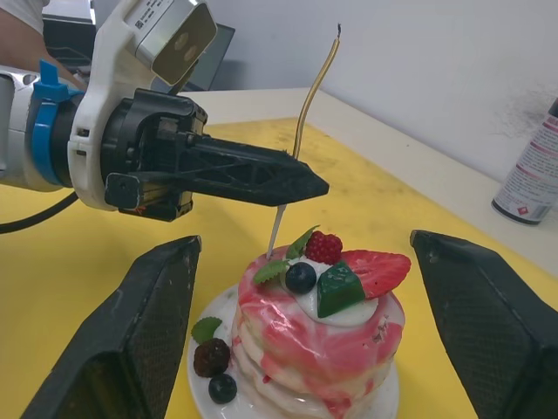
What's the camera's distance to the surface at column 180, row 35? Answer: Approximately 16.2 centimetres
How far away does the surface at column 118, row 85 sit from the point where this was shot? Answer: Approximately 16.1 centimetres
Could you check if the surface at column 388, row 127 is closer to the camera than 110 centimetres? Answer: Yes
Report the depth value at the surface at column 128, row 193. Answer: Approximately 13.0 centimetres
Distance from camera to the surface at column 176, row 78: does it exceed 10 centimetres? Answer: Yes
